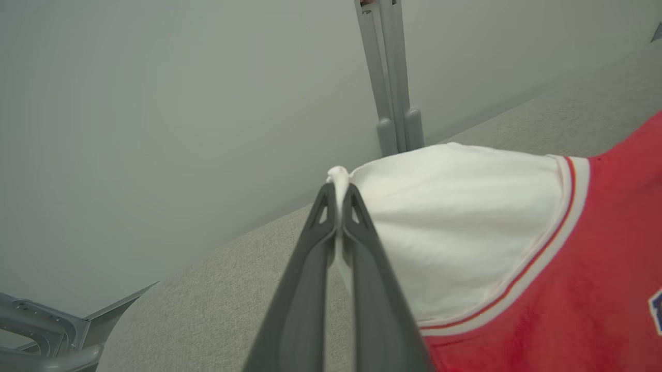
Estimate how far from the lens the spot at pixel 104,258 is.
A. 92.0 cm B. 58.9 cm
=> B
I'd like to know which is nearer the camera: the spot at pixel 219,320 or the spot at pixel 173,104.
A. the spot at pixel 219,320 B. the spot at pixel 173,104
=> A
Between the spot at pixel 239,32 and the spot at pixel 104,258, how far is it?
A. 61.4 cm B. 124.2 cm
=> A
